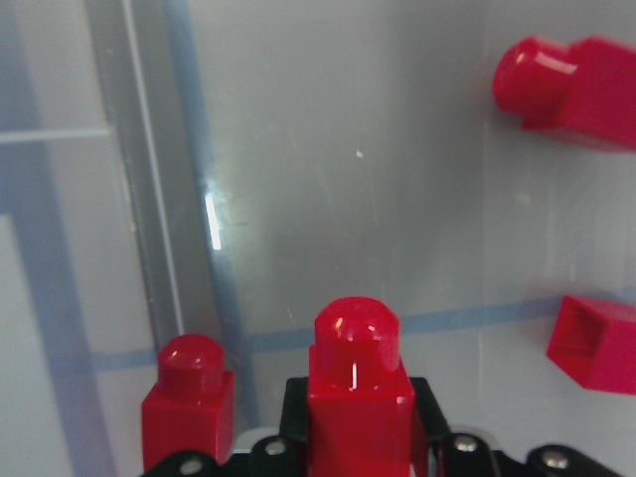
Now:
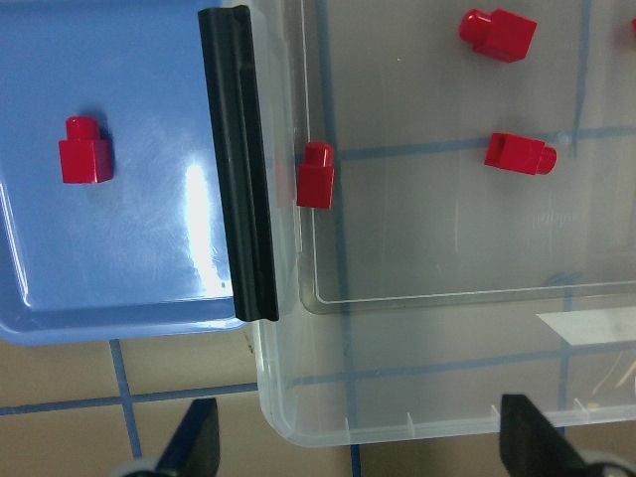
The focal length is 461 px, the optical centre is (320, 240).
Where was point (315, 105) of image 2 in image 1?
[187, 252]
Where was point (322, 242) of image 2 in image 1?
out of view
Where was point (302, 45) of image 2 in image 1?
[146, 130]
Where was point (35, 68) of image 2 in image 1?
out of view
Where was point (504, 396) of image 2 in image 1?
on the gripper
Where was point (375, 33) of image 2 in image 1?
[304, 98]
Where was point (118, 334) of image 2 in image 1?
out of view
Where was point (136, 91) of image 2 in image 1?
out of view
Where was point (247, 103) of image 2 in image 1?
out of view
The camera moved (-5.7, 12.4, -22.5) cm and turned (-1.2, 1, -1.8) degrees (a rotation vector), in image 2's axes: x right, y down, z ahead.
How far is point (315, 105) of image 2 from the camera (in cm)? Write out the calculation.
Match in image 1: (187, 252)
Lens distortion: small
With the camera's turn undone = (187, 252) rotated by (1.2, -1, 1.8) degrees = (178, 238)
Parallax in x = 178 - 315 = -137 px
Pixels from centre = 178 - 320 = -142 px
Depth = (focal length · move right - pixels from centre · move ahead) / parallax = (461 · (-5.7) - (-142) · (-22.5)) / (-137) = (-2627.7 - 3195) / (-137) = -5822.7 / (-137) = 42.5 cm
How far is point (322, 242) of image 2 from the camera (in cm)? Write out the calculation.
Match in image 1: out of view, so can't triangulate
Estimated depth ≈ 45.8 cm
